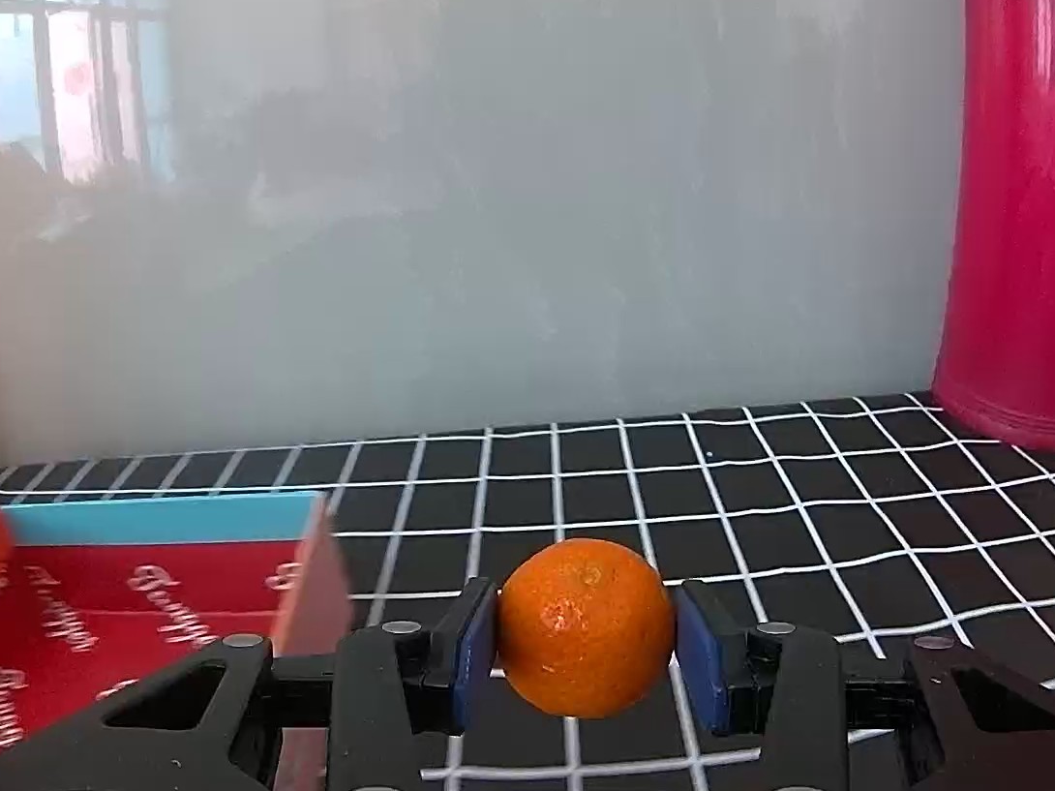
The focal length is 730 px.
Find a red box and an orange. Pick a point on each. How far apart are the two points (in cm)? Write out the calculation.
Red box: pixel (69, 599), depth ≈ 26.2 cm
Orange: pixel (586, 617), depth ≈ 12.5 cm
Gap across the image ≈ 24.2 cm
Depth gap = 26.2 − 12.5 = 13.7 cm
Distance = √(gap across the image² + depth gap²) = √(24.2² + 13.7²) = 27.8 cm
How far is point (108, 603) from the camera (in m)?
0.27
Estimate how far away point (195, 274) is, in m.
0.40
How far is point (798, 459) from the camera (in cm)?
38.1
